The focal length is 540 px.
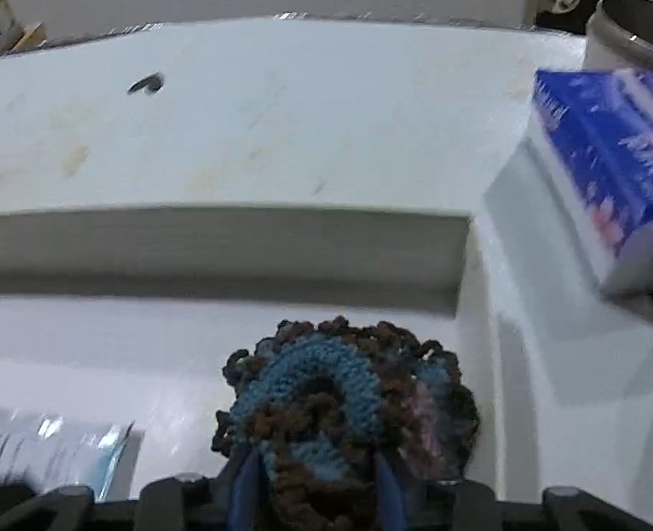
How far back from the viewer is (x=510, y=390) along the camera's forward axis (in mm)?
213

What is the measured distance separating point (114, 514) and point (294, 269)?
0.167 m

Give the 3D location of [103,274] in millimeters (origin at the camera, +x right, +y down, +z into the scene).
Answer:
(-114, 3, 257)

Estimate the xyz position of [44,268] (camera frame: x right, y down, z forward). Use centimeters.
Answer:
(-15.0, -0.2, 25.9)

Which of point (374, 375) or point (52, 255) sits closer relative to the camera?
point (374, 375)

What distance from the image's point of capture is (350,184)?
29.3 cm

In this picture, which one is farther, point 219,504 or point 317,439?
point 317,439

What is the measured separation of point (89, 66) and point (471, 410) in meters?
0.420

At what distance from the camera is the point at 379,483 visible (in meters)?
0.111

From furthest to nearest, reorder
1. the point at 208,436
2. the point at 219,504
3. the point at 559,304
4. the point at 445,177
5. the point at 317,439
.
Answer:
the point at 445,177
the point at 559,304
the point at 208,436
the point at 317,439
the point at 219,504

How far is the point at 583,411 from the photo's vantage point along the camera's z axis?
0.204 meters

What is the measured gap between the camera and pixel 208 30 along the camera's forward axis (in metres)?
0.421

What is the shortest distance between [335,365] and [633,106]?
0.212 m

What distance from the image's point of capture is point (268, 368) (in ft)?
0.464

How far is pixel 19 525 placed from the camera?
0.069 m

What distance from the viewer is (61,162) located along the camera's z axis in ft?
1.097

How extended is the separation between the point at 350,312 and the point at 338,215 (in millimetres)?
48

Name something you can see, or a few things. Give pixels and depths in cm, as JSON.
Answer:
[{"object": "white open box", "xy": [181, 243], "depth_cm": 23.7}, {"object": "blue tissue pack", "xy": [635, 171], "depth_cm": 21.0}, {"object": "blue-and-brown crocheted scrunchie", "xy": [347, 394], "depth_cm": 12.7}]
